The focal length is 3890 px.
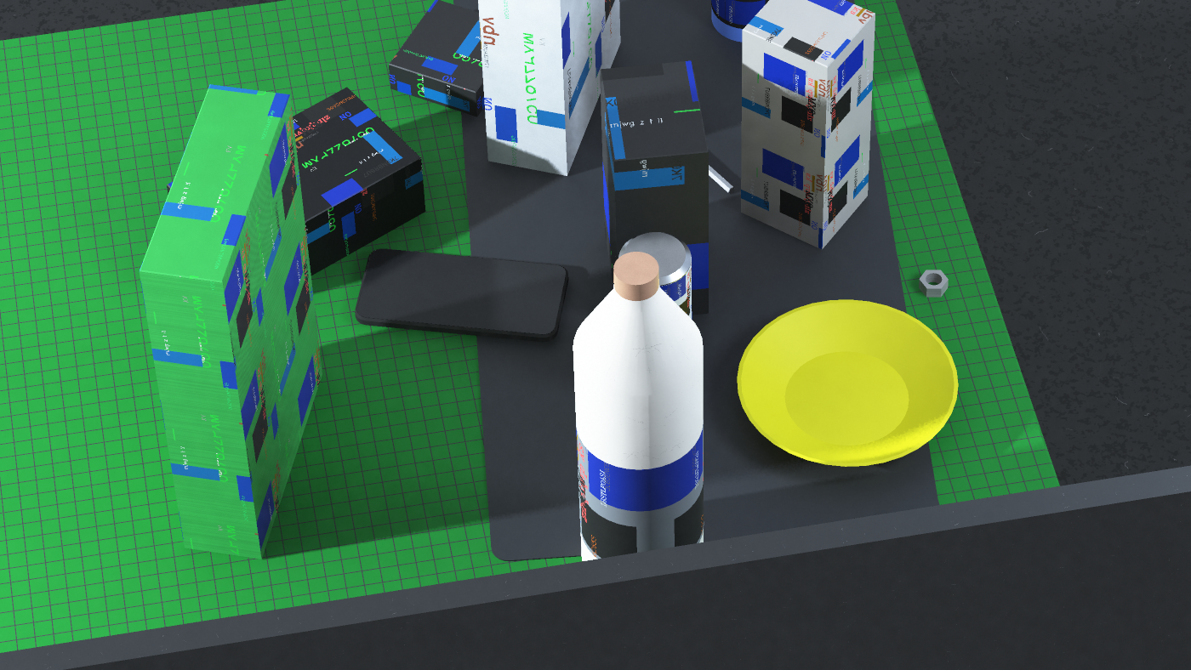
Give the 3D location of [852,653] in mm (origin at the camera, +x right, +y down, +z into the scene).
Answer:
(163, 201, 2460)

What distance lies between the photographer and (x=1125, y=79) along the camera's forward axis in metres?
3.992

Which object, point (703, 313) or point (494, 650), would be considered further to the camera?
point (703, 313)

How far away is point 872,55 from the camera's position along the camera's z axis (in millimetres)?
2923

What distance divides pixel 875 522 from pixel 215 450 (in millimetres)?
557

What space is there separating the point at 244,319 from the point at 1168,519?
659 mm

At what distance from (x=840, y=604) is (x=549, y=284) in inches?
24.50

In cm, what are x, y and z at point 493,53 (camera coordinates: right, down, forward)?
(-7.8, -21.6, 298.1)

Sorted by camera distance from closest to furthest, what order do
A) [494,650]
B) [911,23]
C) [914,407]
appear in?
1. [494,650]
2. [914,407]
3. [911,23]

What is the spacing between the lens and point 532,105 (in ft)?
9.884

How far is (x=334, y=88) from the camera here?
3.135 meters

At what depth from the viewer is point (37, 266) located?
118.61 inches

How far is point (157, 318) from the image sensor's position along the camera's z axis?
2634 millimetres

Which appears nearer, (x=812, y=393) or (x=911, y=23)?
(x=812, y=393)

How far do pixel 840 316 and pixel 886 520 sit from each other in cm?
56.1

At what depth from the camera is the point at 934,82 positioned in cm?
399.5

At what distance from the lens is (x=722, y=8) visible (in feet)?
10.305
